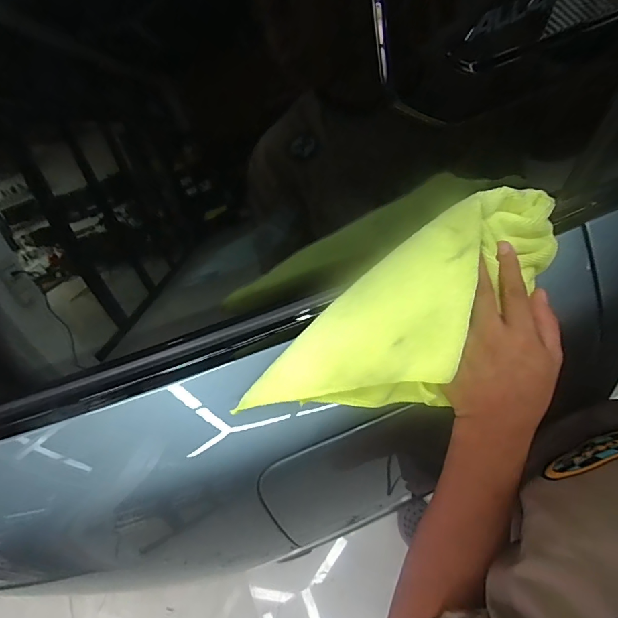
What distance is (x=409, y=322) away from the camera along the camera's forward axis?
0.318m

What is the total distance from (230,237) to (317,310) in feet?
5.139

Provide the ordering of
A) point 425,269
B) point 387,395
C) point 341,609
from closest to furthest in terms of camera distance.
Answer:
point 425,269, point 387,395, point 341,609

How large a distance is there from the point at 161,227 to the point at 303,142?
1.349 m

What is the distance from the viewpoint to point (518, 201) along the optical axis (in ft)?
1.117

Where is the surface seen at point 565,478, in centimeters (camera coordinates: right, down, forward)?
(18.2, 12.0, 28.4)

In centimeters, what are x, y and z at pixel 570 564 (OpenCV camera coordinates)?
(13.6, 13.3, 20.8)

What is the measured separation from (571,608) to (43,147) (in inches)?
62.71

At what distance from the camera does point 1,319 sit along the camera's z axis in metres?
0.904

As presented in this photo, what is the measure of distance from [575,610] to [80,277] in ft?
5.024

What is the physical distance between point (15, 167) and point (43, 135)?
0.445 ft

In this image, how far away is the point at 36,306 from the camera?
0.975 meters

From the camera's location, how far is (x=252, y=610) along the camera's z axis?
1.265 meters

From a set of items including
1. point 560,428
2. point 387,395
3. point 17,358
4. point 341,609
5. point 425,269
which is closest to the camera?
point 425,269

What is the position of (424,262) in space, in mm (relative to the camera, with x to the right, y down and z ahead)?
(93, -37, 322)

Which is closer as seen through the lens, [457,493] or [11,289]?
[457,493]

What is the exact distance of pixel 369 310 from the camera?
1.072 ft

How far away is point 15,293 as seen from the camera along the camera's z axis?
37.31 inches

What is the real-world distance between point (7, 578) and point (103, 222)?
1.314 m

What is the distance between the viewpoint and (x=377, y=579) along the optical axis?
51.28 inches

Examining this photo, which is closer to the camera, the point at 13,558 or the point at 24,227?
the point at 13,558

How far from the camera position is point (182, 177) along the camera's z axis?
1678 millimetres

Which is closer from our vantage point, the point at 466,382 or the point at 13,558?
the point at 466,382
